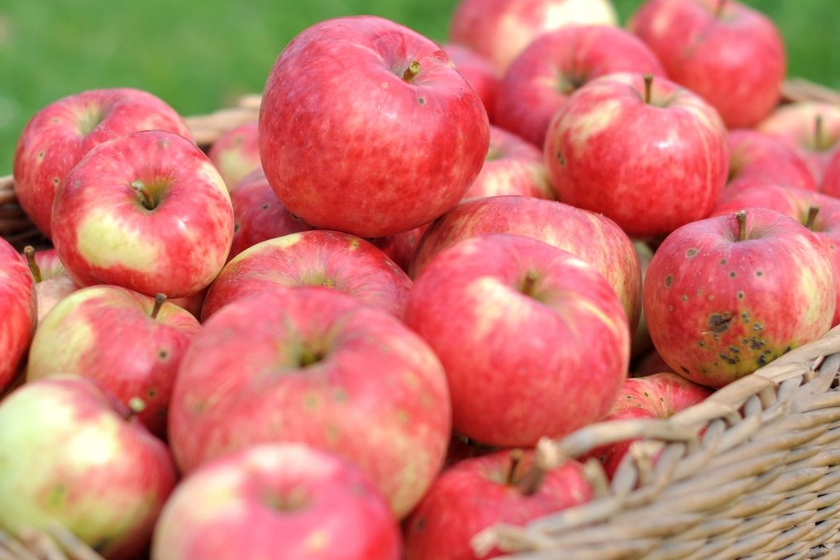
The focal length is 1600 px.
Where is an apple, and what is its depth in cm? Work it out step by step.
Pixel: (315, 387)
Edges: (182, 362), (449, 414)
Apparent size = √((449 − 182)² + (414 − 362)²) = 272 px
True size ≈ 7.6 cm
Depth = focal length × true size ÷ apparent size = 1600 × 7.6 ÷ 272 = 44.7 cm
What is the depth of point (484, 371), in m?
0.478
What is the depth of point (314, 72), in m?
0.541
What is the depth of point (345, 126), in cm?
53.3
